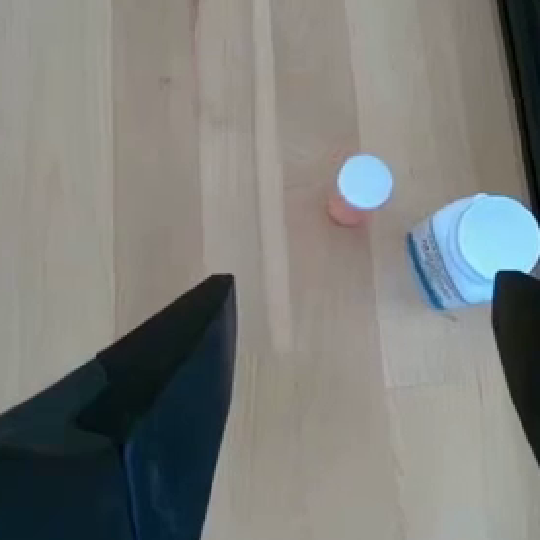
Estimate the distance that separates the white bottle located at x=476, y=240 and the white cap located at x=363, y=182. 6.0cm
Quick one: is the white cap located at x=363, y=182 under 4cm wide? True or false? true
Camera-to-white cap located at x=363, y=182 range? 30.5cm
